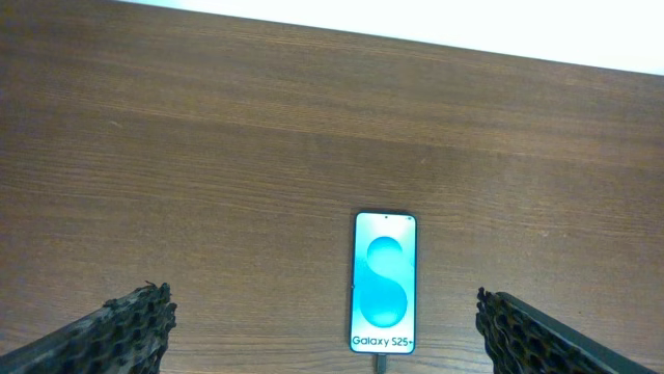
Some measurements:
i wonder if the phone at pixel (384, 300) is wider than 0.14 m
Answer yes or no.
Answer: no
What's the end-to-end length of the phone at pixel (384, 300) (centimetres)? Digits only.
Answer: 16
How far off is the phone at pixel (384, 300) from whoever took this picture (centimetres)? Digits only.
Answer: 39
